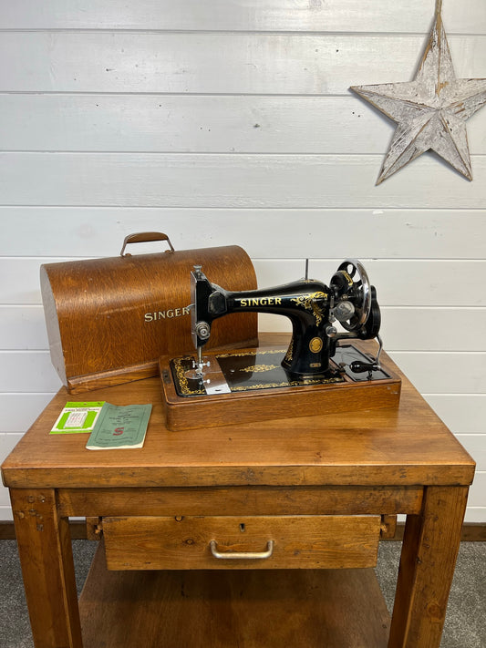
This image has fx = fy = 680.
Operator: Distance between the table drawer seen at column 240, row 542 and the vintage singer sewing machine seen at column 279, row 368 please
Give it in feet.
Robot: 1.1
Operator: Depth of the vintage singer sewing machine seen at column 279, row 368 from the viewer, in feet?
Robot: 4.5
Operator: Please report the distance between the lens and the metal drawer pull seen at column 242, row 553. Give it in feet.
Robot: 4.0
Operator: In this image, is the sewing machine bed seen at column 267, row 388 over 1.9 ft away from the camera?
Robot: Yes
